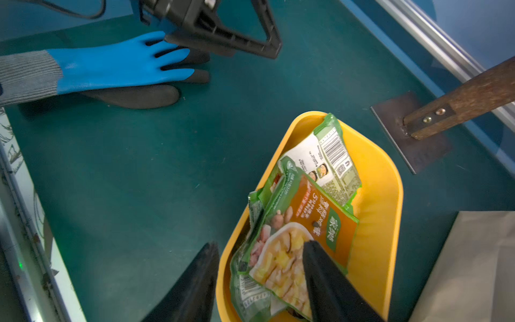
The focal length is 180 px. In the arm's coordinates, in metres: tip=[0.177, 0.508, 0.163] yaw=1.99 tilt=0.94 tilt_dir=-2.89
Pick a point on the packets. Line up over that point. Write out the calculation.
Packets: at (295, 220)
Spot straight below the gripper: (238, 251)
Offset right in the picture ≈ 0.061 m
Offset up in the picture ≈ 0.027 m
Picture right, in the arm's axes = (cos(yaw), sin(yaw)) = (cos(1.99), sin(1.99)) = (-0.407, 0.913)
Picture up, in the arm's axes = (-sin(yaw), cos(yaw)) = (-0.913, -0.407)
Move = offset right × picture right + offset up × picture up = 0.061 × (-0.407, 0.913) + 0.027 × (-0.913, -0.407) = (-0.049, 0.045) m
Goal = tip + move = (0.177, 0.508) + (-0.049, 0.045) = (0.128, 0.553) m
Length of the move = √((-0.049)² + 0.045²) = 0.067 m
Lined up to begin with (within 0.02 m)? 0.067 ≥ 0.02, so no
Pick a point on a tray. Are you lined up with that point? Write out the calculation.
Tray: at (376, 212)
Spot straight below the gripper: (238, 251)
Offset right in the picture ≈ 0.195 m
Offset up in the picture ≈ 0.044 m
Picture right, in the arm's axes = (cos(yaw), sin(yaw)) = (cos(1.99), sin(1.99)) = (-0.407, 0.913)
Picture up, in the arm's axes = (-sin(yaw), cos(yaw)) = (-0.913, -0.407)
Move = offset right × picture right + offset up × picture up = 0.195 × (-0.407, 0.913) + 0.044 × (-0.913, -0.407) = (-0.120, 0.160) m
Goal = tip + move = (0.177, 0.508) + (-0.120, 0.160) = (0.057, 0.668) m
Length of the move = √((-0.120)² + 0.160²) = 0.200 m
Lined up (within 0.02 m)? 0.200 ≥ 0.02, so no
